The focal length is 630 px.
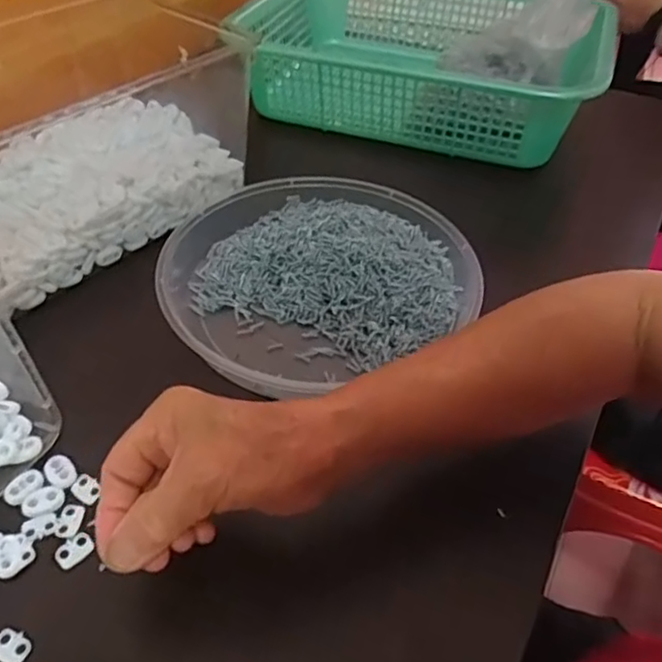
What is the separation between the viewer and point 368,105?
2.065 ft

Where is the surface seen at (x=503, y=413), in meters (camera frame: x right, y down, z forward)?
(0.089, 0.041, 0.331)

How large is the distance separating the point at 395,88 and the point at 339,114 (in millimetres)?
79

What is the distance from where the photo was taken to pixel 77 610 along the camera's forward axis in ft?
1.064

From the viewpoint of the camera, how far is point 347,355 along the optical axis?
0.450 metres

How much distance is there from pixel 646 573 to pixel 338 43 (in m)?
0.958

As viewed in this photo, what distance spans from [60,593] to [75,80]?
0.557m

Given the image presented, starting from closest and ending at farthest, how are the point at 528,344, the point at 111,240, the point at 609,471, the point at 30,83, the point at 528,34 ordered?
1. the point at 528,344
2. the point at 111,240
3. the point at 528,34
4. the point at 30,83
5. the point at 609,471

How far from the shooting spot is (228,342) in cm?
45.5

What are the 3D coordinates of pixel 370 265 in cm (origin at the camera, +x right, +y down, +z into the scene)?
(3.0, -5.1, 47.5)

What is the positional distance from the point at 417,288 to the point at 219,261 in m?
0.161

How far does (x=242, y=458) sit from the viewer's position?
27.4cm

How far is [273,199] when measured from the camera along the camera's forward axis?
546mm

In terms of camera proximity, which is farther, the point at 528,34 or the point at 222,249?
the point at 528,34

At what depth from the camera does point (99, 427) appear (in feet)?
1.481

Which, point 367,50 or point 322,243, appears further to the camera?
point 367,50

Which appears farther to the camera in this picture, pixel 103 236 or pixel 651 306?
pixel 103 236

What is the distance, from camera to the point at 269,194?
54.4 cm

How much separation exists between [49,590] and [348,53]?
29.33 inches

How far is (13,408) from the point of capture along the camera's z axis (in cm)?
38.2

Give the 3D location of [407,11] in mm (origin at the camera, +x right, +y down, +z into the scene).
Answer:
(101, -420, 797)

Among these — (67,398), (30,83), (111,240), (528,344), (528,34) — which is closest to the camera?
(528,344)

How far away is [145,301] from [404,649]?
29.7cm
